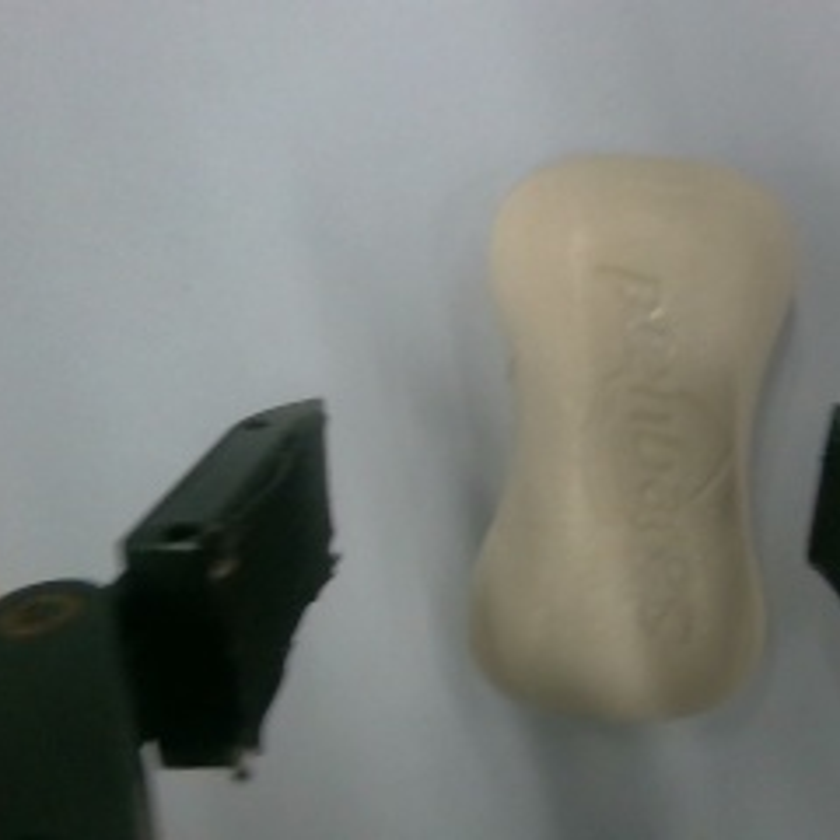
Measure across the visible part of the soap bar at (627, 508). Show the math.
Actual span ≈ 9.1 cm
Edge pixels: (615, 719), (648, 160)
Span in pixels = √((648 - 615)² + (719 - 160)²) = 560 px
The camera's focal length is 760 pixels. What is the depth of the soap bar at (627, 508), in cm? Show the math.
Depth = focal length · actual span / span in pixels = 760 · 9.1 / 560 = 12.3 cm
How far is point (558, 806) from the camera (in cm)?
15.2
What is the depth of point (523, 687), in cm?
12.7
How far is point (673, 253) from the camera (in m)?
0.11
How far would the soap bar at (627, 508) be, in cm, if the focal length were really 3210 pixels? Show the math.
Depth = focal length · actual span / span in pixels = 3210 · 9.1 / 560 = 52.2 cm
